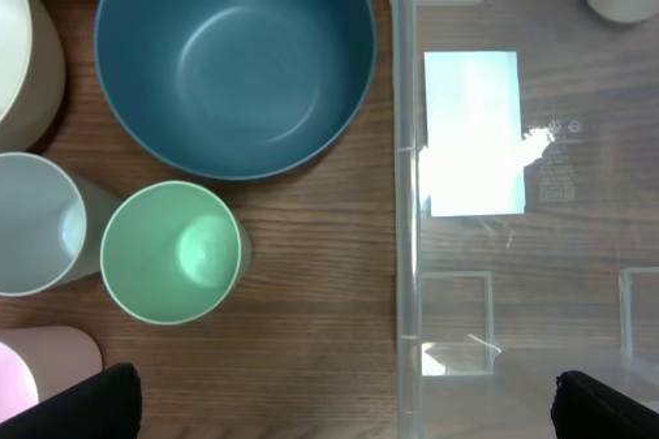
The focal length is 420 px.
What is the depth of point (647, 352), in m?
0.32
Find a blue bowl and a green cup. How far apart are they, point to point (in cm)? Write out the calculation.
Blue bowl: at (237, 76), depth ≈ 31.4 cm
Green cup: at (176, 245), depth ≈ 30.2 cm
Gap across the image ≈ 13.2 cm
Depth gap = 31.4 - 30.2 = 1.2 cm
Straight-line distance = √(gap across the image² + depth gap²) = √(13.2² + 1.2²) = 13.3 cm
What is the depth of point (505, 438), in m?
0.32
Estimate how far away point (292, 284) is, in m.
0.31
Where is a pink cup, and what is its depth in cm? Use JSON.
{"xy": [0, 370], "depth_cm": 27.6}
